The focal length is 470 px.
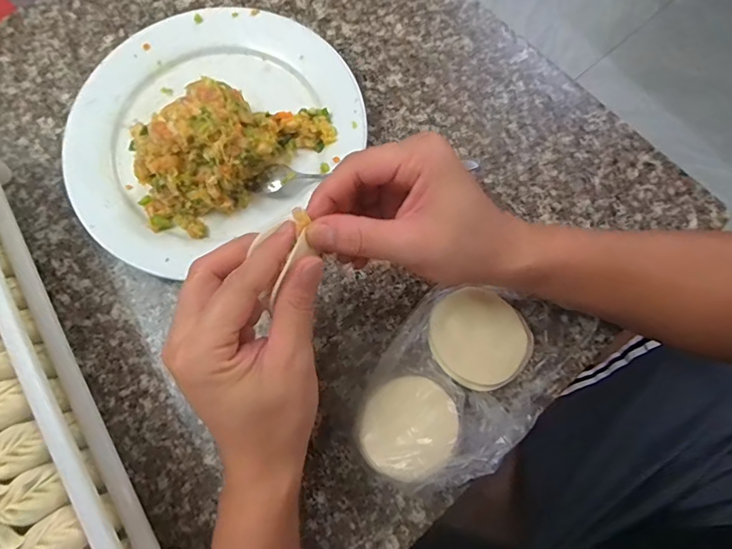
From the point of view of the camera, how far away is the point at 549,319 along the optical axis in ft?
1.206

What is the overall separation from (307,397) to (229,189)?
7.26 inches

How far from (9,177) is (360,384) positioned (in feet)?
1.174

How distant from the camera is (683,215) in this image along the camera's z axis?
388 mm

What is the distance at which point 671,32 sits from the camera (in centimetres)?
126.0

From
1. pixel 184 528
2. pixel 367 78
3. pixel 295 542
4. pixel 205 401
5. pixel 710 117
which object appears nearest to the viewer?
pixel 205 401

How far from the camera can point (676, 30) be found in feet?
4.129

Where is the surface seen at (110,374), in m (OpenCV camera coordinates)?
(-0.201, 0.079, 0.368)

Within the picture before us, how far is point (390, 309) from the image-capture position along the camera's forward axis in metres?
0.376

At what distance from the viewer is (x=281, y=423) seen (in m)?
0.259

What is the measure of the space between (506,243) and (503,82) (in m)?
0.214

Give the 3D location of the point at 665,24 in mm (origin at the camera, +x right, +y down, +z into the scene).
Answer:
(806, -671, 1258)

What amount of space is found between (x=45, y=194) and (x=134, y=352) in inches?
6.53

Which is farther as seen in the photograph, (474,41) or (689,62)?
(689,62)

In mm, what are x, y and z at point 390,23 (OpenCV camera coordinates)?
(24, -239, 445)

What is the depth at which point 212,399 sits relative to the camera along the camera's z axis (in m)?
0.246

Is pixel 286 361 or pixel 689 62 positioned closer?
pixel 286 361

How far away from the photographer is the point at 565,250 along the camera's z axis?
11.70 inches

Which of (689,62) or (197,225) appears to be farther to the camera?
(689,62)

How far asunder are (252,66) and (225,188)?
0.134 m

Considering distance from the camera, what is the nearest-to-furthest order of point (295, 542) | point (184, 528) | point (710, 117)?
point (295, 542) < point (184, 528) < point (710, 117)

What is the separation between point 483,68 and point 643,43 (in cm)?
112.7

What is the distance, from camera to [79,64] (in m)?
0.441
